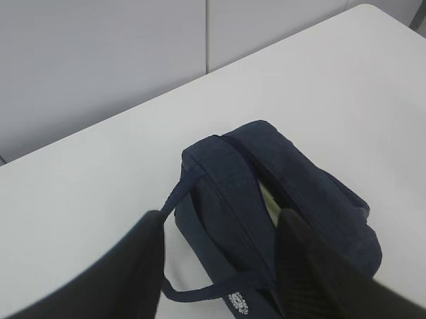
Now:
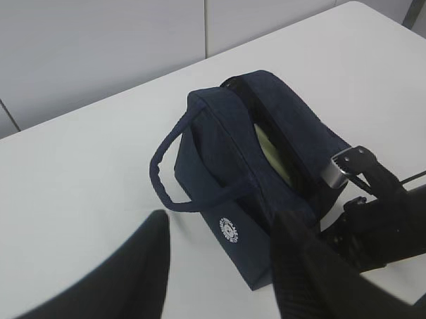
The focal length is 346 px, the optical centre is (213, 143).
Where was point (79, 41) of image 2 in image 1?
[66, 66]
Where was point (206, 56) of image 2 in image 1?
[207, 70]
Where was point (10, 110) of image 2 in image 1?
out of view
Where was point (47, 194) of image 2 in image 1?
[35, 243]
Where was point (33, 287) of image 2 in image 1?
out of view
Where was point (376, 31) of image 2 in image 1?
[390, 41]
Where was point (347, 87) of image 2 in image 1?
[360, 109]
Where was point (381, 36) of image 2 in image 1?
[396, 47]
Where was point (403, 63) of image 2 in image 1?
[420, 80]
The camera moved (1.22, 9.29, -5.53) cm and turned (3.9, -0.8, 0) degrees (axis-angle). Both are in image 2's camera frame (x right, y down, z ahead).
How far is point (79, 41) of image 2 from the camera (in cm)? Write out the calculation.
In image 1: (66, 66)
Lens distortion: small
With the camera's turn undone = (66, 66) rotated by (-3.9, 0.8, 0) degrees = (73, 91)
Disparity in y = 91 − 41 = 50 px
Pixels from centre = 91 − 143 = -52 px
Depth = (focal length × move down − pixels from centre × move ahead) / disparity = (346 × 9.29 − (-52) × (-5.53)) / 50 = (3214.34 − 287.56) / 50 = 2926.78 / 50 = 58.5 cm
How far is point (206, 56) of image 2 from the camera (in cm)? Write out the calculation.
In image 1: (207, 70)
Lens distortion: small
With the camera's turn undone = (207, 70) rotated by (-3.9, 0.8, 0) degrees = (212, 94)
Disparity in y = 94 − 56 = 38 px
Pixels from centre = 94 − 143 = -49 px
Depth = (focal length × move down − pixels from centre × move ahead) / disparity = (346 × 9.29 − (-49) × (-5.53)) / 38 = (3214.34 − 270.97) / 38 = 2943.37 / 38 = 77.5 cm
